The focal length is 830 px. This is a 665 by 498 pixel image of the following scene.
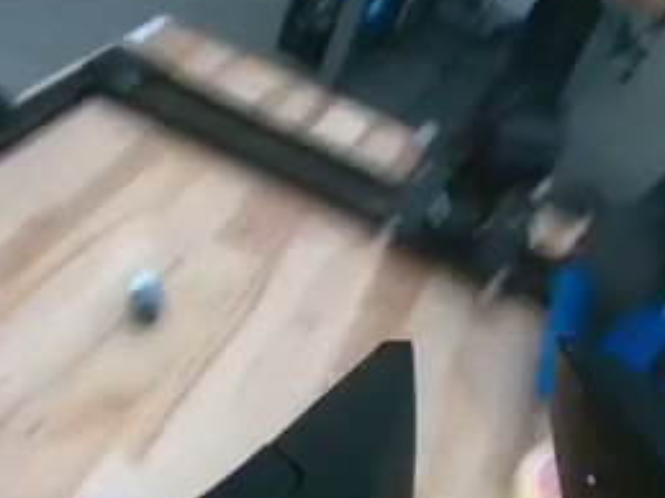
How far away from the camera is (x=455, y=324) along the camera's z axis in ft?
2.333

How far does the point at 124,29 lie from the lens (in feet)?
8.930

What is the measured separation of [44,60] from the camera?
2432mm

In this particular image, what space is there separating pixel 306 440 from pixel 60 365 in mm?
524

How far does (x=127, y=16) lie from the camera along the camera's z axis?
9.143ft

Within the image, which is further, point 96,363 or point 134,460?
point 96,363

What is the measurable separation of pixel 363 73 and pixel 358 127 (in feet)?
5.863

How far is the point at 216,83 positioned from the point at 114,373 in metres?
0.405

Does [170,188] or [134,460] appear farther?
[170,188]

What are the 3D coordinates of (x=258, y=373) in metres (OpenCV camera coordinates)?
(-0.052, 0.089, 0.607)

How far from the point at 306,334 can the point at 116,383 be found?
0.490 ft

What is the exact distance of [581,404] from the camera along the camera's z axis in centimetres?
9.0

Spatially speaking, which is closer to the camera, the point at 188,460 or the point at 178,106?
the point at 188,460

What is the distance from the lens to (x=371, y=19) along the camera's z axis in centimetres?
238.3

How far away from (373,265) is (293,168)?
0.131 meters

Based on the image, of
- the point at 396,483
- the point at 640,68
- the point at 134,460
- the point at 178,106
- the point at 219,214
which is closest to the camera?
the point at 396,483

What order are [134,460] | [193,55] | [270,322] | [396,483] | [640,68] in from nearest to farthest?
1. [396,483]
2. [134,460]
3. [270,322]
4. [193,55]
5. [640,68]

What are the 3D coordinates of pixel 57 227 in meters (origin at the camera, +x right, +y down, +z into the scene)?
(-0.210, -0.017, 0.664)

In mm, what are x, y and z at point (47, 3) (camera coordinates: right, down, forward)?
(-892, -775, 2697)

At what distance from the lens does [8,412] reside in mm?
529

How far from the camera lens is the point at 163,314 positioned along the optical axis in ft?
2.054

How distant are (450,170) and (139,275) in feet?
0.961

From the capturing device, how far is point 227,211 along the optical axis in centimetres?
73.8
